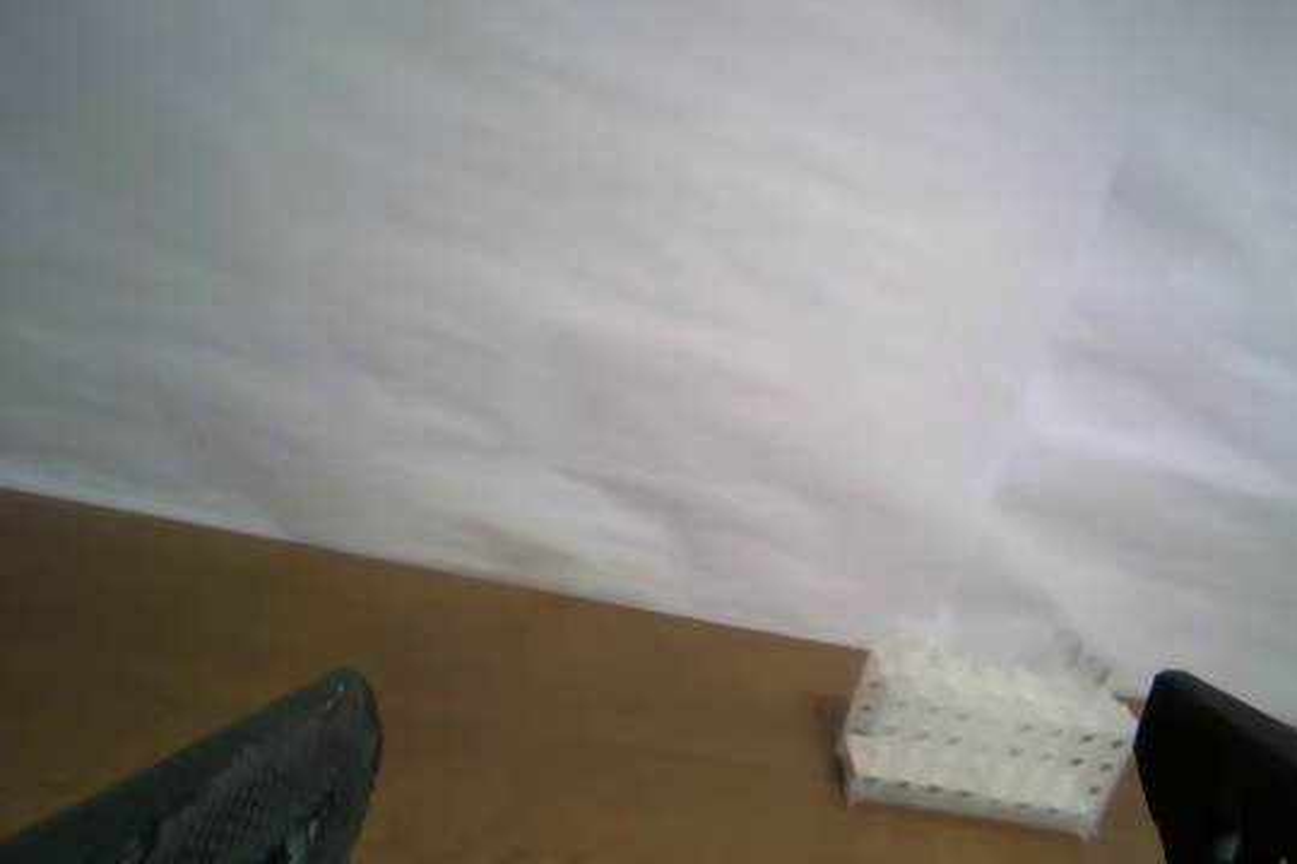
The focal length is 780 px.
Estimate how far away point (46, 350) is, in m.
0.56
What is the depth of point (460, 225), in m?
0.55
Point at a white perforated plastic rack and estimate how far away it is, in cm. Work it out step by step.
Position in the image: (980, 740)
Edge pixels: (976, 813), (998, 665)
Span in pixels = sqrt((998 - 976)^2 + (813 - 665)^2) = 150 px
True span: about 10.1 cm
Depth = focal length * true span / span in pixels = 780 * 10.1 / 150 = 52.5 cm
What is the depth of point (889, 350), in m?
0.61
